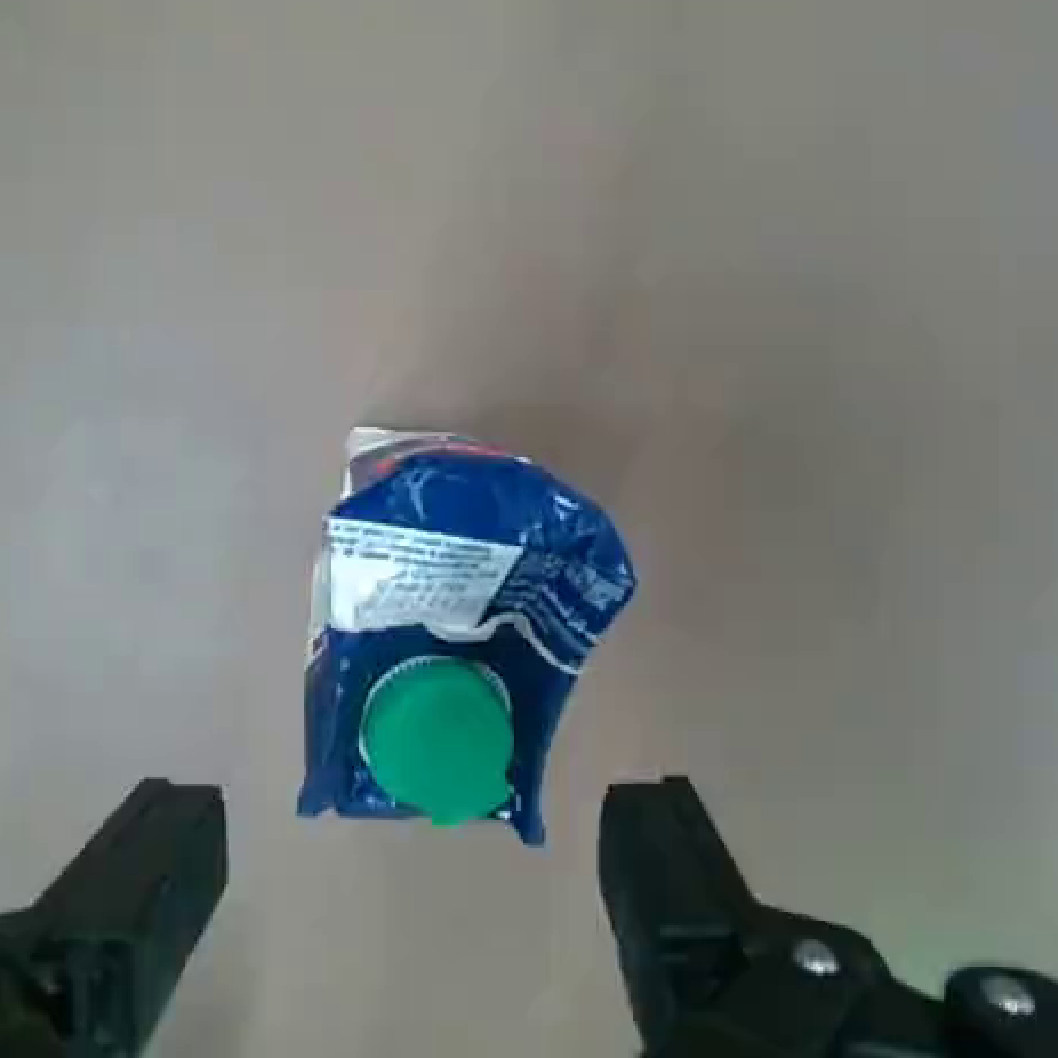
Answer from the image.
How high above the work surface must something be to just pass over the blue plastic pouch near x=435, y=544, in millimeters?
195
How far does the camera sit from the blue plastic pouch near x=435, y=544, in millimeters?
175
